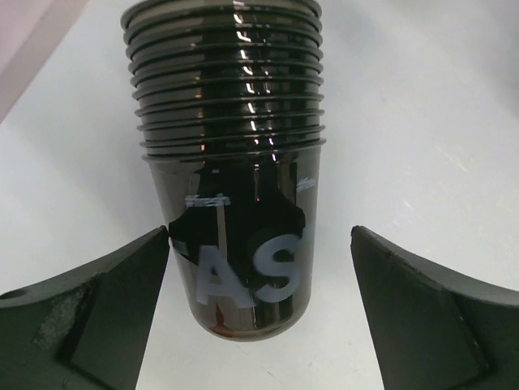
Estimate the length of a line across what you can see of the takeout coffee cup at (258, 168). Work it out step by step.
True span ≈ 7.4 cm
Edge pixels: (150, 171), (319, 167)
Span in the image = √((319 - 150)² + (171 - 167)²) = 169 px
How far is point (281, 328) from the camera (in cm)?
15.1
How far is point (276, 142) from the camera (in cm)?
11.9
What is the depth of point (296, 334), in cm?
20.6
